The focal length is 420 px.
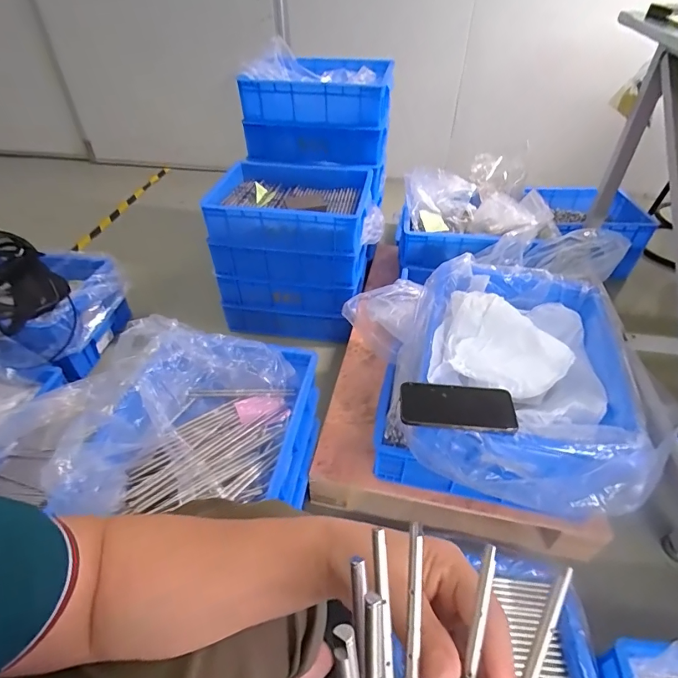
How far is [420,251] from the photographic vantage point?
3.741 feet

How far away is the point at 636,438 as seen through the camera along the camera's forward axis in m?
0.565

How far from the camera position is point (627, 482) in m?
0.566

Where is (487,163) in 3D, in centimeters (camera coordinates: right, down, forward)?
(43.1, -51.0, 122.7)

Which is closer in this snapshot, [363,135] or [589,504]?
[589,504]

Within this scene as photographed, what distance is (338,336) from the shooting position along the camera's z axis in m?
1.268

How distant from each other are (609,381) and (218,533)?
2.108ft

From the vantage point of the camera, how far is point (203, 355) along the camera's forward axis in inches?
30.66

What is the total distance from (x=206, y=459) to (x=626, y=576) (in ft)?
2.817

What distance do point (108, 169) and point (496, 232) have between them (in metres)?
2.294

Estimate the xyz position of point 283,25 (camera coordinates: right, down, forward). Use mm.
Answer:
(-208, -1174, 1582)

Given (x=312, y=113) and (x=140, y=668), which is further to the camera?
(x=312, y=113)

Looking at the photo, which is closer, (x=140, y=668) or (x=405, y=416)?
(x=140, y=668)

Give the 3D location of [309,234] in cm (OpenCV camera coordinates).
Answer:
(-7.3, -25.8, 104.6)

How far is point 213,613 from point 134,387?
52.1 centimetres

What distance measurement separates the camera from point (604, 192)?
127.1 centimetres

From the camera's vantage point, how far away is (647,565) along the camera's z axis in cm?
85.0

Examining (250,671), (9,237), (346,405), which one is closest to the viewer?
(250,671)

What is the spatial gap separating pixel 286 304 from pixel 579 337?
2.464 ft

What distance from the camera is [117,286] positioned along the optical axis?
1220 millimetres

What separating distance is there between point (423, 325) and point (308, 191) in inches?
23.17

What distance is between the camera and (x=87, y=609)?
31.1 centimetres

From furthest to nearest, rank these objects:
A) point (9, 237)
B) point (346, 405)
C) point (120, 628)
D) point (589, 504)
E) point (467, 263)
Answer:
1. point (9, 237)
2. point (346, 405)
3. point (467, 263)
4. point (589, 504)
5. point (120, 628)
